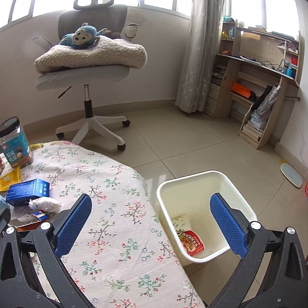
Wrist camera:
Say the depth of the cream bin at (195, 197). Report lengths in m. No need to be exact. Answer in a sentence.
The distance from the camera to the cream bin at (195, 197) is 0.44 m.

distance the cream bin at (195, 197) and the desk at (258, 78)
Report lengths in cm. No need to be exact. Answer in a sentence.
The segment joining the cream bin at (195, 197) and the desk at (258, 78) has a length of 144 cm.

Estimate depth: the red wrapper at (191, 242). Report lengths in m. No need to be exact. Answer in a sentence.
The depth of the red wrapper at (191, 242) is 0.42 m.

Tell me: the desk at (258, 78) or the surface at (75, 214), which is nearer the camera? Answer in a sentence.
Between the desk at (258, 78) and the surface at (75, 214), the one more in the foreground is the surface at (75, 214).

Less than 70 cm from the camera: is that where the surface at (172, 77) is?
no

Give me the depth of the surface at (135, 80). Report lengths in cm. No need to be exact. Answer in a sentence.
The surface at (135, 80) lies at roughly 124 cm from the camera.

